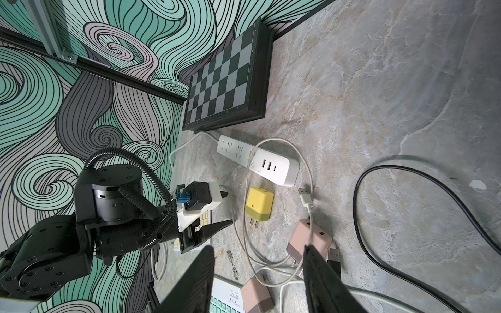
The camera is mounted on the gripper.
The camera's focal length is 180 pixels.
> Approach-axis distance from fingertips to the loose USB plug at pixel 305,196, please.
Approximately 0.127 m
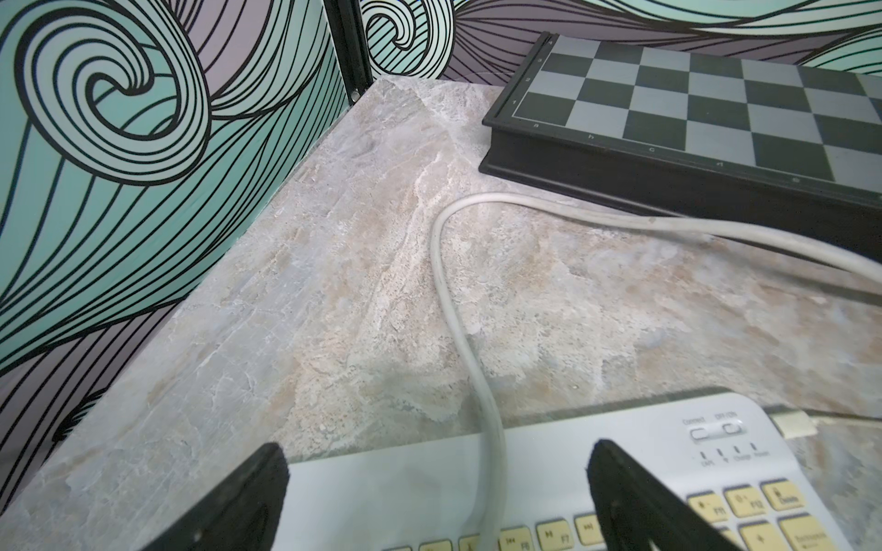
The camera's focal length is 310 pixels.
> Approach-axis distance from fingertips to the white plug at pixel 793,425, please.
Approximately 0.044 m
